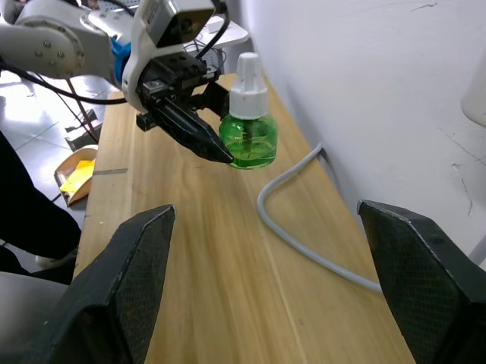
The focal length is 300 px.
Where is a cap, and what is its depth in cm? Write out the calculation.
Location: (248, 100)
Edges: (248, 52), (248, 119)
Span in pixels = 119 − 52 = 67 px
Actual span ≈ 4.3 cm
Distance = focal length × actual span ÷ span in pixels = 300 × 4.3 ÷ 67 = 19.3 cm
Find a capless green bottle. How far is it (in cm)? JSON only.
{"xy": [248, 129], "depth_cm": 21.1}
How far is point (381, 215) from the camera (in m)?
0.090
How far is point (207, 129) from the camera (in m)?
0.216
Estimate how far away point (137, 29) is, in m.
0.213
